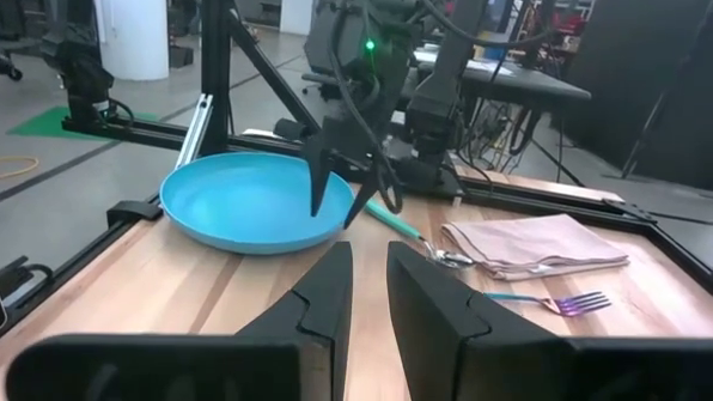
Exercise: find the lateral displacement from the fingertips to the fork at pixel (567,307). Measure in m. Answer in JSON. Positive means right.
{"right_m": 0.251}
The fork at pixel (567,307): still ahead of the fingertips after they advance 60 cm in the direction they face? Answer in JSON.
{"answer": false}
